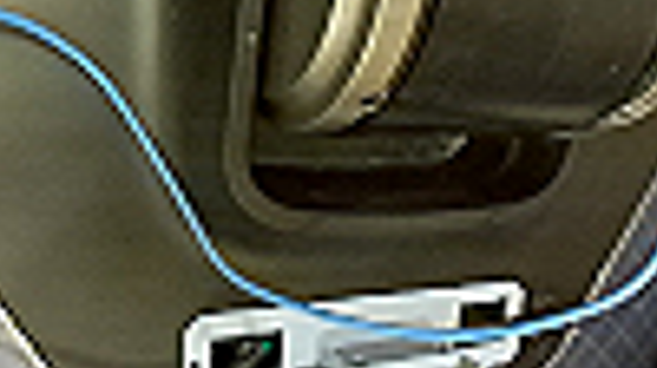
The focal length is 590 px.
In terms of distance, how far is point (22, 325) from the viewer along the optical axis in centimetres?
22.5

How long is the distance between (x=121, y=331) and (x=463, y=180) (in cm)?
20.6

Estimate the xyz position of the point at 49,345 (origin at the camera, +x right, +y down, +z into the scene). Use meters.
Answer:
(-0.116, 0.068, 0.231)

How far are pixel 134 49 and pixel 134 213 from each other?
0.07m

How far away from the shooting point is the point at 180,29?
0.23 m

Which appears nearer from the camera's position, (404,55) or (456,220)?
(404,55)

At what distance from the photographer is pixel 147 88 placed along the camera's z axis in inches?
9.27

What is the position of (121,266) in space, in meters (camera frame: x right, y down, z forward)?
(-0.089, 0.036, 0.244)

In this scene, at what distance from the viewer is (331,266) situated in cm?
29.5

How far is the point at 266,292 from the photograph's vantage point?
0.26 meters

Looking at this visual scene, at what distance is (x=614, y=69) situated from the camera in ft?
0.82

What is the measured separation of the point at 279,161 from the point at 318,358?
10.4cm

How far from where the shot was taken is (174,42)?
0.767 ft

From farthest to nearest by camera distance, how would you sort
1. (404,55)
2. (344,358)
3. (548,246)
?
(548,246) → (344,358) → (404,55)

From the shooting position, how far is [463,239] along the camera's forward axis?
0.34m

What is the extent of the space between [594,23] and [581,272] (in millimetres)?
213

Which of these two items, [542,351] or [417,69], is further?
[542,351]
